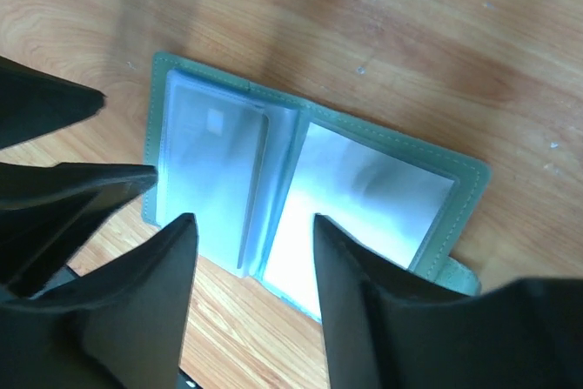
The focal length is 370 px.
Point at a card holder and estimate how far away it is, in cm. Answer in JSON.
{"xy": [266, 160], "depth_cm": 16.7}
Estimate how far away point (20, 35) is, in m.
0.248
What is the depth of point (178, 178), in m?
0.197
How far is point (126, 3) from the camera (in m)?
0.193
